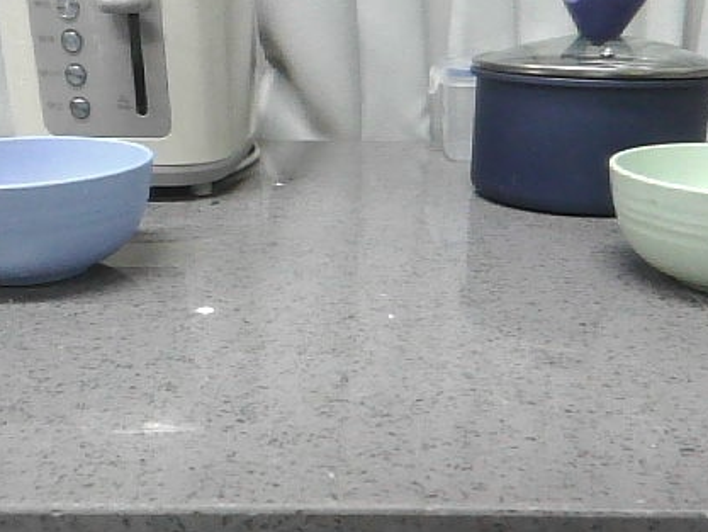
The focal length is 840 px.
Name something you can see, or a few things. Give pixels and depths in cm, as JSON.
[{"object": "dark blue saucepan", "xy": [550, 119], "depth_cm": 52.8}, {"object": "white curtain", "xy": [347, 53], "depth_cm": 83.6}, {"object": "cream white toaster", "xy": [157, 60], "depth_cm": 54.2}, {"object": "glass lid blue knob", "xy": [605, 17], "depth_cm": 55.4}]
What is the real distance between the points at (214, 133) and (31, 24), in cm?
13.1
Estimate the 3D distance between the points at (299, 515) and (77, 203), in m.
0.216
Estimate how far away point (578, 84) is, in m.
0.515
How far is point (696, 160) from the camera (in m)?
0.472
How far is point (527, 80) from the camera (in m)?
0.527
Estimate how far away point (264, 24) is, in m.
0.833
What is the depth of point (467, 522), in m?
0.244
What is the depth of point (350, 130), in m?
0.867
